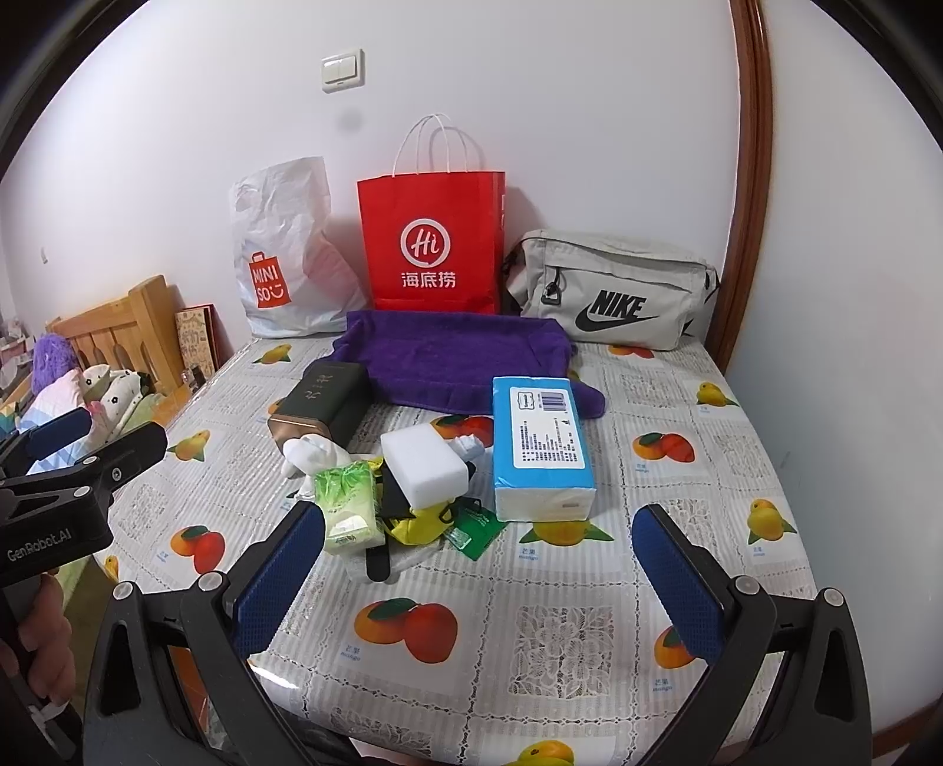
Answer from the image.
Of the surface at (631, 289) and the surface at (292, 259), the surface at (631, 289) is lower.
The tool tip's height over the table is 7 inches.
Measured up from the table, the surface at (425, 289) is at 3 inches.
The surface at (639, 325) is 2 inches above the table.
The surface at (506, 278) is 3 inches above the table.
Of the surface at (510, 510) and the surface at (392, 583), the surface at (392, 583) is lower.
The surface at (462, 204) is 9 inches above the table.
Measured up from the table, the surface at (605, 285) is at 4 inches.
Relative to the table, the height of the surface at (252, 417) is 0 inches.
